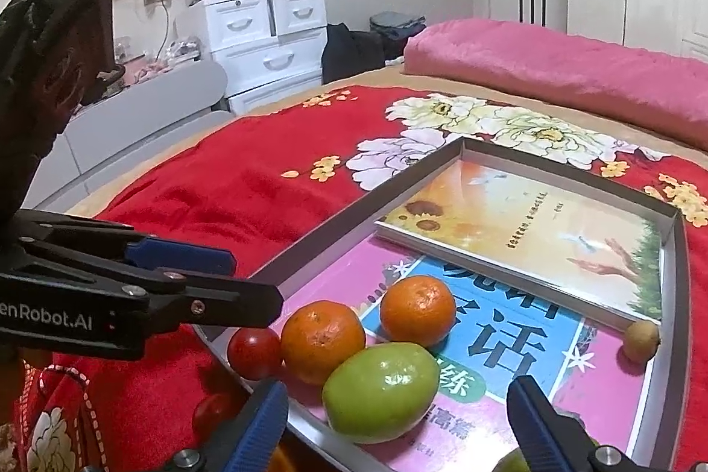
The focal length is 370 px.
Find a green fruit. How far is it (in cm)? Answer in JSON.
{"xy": [382, 390], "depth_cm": 14.0}
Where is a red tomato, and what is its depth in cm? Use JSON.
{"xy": [254, 358], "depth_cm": 16.4}
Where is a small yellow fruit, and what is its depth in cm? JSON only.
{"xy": [640, 342], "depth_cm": 16.8}
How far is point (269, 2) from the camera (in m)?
1.067
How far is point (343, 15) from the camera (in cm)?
175.3
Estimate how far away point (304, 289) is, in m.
0.232
